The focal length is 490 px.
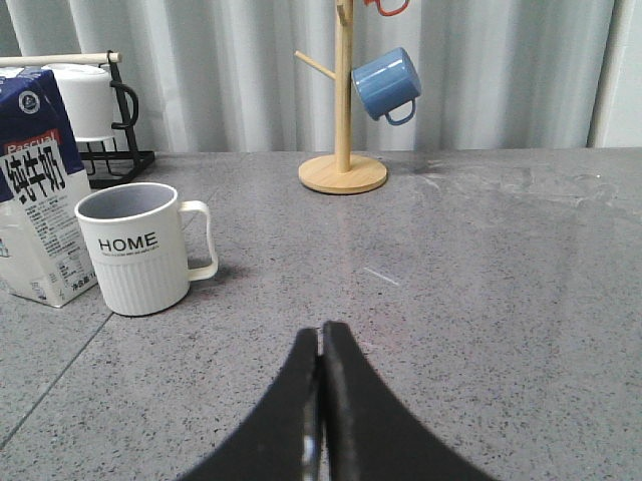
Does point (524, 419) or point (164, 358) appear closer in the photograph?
point (524, 419)

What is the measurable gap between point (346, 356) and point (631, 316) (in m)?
0.40

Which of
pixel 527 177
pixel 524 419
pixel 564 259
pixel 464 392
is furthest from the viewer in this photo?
pixel 527 177

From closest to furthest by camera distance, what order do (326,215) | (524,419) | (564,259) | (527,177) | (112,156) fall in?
(524,419)
(564,259)
(326,215)
(527,177)
(112,156)

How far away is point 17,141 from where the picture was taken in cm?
39.6

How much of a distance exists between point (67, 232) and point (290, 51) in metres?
0.48

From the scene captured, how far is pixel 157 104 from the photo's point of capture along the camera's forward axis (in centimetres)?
83.4

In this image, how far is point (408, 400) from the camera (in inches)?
13.18

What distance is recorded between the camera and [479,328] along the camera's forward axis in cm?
39.7

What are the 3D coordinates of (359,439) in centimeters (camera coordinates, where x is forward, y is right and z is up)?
(7.0, 0.6, -3.0)

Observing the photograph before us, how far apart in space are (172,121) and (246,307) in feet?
1.65

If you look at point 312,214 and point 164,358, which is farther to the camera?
point 312,214

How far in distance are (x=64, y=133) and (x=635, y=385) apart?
482 mm

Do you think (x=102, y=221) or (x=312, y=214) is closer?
(x=102, y=221)

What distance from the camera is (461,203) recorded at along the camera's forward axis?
0.61 m

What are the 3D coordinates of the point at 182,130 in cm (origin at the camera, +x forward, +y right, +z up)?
(84.6, -23.2, 16.8)

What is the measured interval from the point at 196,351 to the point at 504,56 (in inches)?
24.80

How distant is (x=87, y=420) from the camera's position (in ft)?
1.09

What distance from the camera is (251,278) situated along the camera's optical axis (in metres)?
0.48

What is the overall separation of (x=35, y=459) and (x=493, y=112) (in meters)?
0.74

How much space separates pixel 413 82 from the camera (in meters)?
0.60

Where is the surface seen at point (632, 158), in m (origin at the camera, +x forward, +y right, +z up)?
(0.714, 0.451, 0.101)

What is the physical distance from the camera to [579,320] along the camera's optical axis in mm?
402
